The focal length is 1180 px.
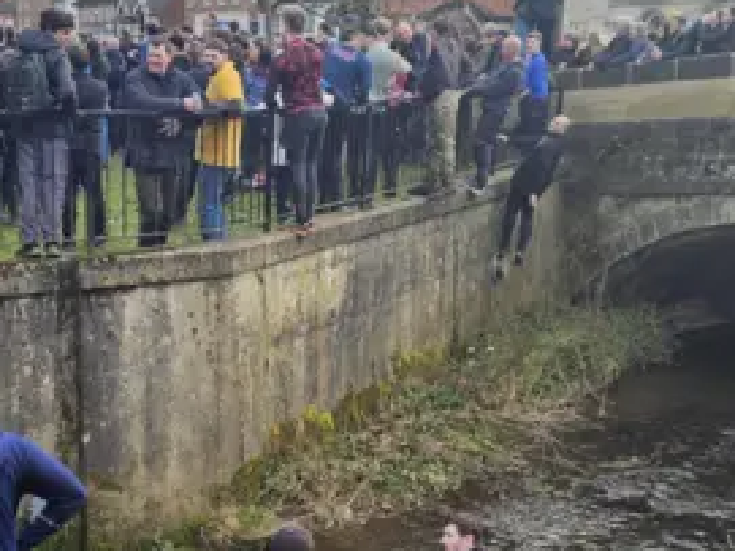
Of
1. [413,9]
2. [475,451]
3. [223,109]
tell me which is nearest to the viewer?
[223,109]

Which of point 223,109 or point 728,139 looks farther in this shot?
point 728,139

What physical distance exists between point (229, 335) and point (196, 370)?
50 cm

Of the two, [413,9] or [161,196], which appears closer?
[161,196]

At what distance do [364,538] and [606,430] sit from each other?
189 inches

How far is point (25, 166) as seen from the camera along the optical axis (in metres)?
9.63

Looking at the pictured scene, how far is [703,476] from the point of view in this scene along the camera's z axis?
13352 mm

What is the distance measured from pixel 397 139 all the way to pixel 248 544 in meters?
5.86

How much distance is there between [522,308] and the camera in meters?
17.4

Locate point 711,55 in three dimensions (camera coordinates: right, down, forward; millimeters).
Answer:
(4601, -2935, 16681)

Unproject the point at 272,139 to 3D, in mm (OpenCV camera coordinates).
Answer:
(-917, -1285, 11288)

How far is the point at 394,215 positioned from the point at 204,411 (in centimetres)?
400

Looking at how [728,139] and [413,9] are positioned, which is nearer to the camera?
[728,139]

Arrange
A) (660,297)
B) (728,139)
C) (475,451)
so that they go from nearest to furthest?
1. (475,451)
2. (728,139)
3. (660,297)

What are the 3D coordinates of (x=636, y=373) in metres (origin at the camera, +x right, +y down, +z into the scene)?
(3.79, 1.41, 17.18)

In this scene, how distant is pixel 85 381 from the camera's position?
9.51m

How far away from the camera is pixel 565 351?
53.6 feet

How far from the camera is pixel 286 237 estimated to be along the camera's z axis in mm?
11301

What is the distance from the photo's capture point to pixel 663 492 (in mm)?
12760

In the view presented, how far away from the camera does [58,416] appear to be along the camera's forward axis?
9416 mm

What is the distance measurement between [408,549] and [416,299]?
4216 mm

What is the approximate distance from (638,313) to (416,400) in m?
5.96

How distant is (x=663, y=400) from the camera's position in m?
16.1
